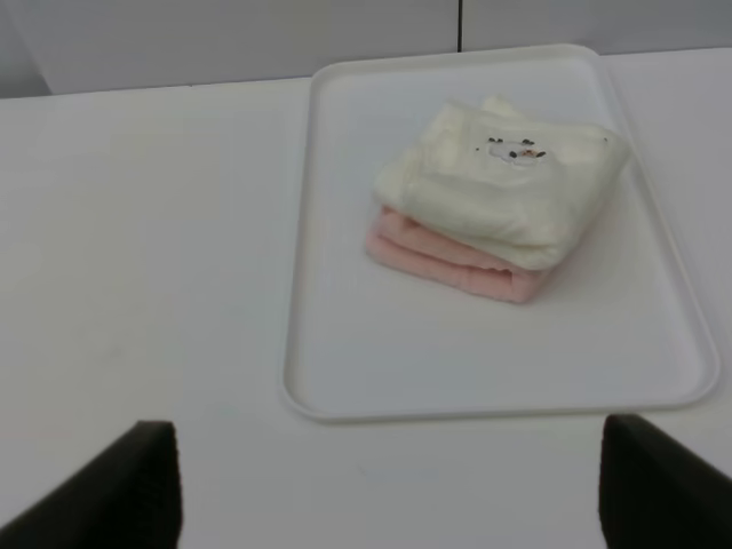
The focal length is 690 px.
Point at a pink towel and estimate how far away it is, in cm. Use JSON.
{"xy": [440, 257], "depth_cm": 45.7}
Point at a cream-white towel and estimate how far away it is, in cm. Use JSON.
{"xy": [503, 176], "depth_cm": 44.5}
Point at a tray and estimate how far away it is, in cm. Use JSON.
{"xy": [333, 376], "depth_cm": 43.6}
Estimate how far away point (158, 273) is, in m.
0.50
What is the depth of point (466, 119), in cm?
50.2
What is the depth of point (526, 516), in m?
0.38
